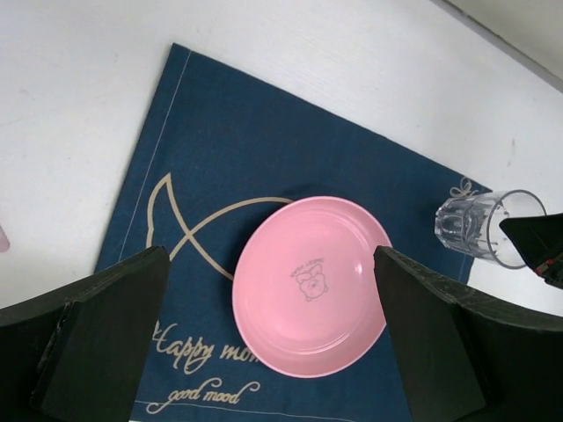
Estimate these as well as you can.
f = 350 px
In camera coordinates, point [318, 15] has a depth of 38.9cm.
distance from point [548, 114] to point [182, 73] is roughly 55.9cm
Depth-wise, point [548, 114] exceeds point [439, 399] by 45.1cm.
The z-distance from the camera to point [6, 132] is 28.9cm.
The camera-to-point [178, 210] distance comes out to 34.0cm.
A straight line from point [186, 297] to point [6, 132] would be 21.4cm long.
